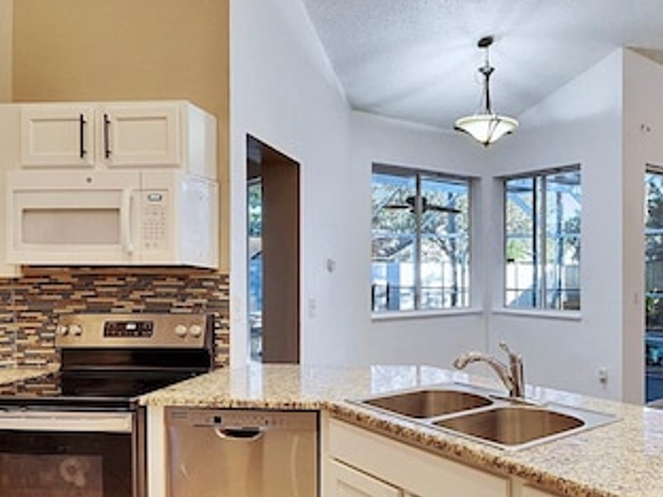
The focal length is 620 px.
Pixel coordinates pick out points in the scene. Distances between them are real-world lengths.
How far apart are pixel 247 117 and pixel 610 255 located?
3171 millimetres

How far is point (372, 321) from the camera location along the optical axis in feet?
18.2

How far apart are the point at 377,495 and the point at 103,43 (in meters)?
2.37

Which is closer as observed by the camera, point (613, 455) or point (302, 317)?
point (613, 455)

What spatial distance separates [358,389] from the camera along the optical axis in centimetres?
229

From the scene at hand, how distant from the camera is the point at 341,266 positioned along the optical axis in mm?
5190

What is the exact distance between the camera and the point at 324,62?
4.57 meters

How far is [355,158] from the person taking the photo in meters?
5.53

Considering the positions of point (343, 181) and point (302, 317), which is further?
point (343, 181)

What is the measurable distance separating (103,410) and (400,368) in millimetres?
1135

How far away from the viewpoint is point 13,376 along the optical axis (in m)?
2.86

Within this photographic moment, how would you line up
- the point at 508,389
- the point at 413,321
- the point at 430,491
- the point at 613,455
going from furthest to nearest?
the point at 413,321 > the point at 508,389 > the point at 430,491 > the point at 613,455

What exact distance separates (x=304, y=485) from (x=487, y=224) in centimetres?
440

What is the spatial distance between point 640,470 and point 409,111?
4.63 metres

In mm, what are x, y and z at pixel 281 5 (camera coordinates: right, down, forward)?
(-241, -1321, 3569)

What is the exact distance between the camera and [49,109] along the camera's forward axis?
110 inches

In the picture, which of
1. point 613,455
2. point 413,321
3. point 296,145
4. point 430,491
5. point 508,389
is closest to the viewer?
point 613,455

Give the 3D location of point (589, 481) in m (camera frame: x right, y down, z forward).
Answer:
(0.55, 0.50, 1.24)

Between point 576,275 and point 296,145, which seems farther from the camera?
point 576,275

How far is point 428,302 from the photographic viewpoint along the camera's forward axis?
19.7 ft

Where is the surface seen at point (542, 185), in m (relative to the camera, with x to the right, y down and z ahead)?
(2.05, -0.61, 5.78)

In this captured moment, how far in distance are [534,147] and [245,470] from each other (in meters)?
4.34

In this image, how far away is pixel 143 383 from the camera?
2.63 meters
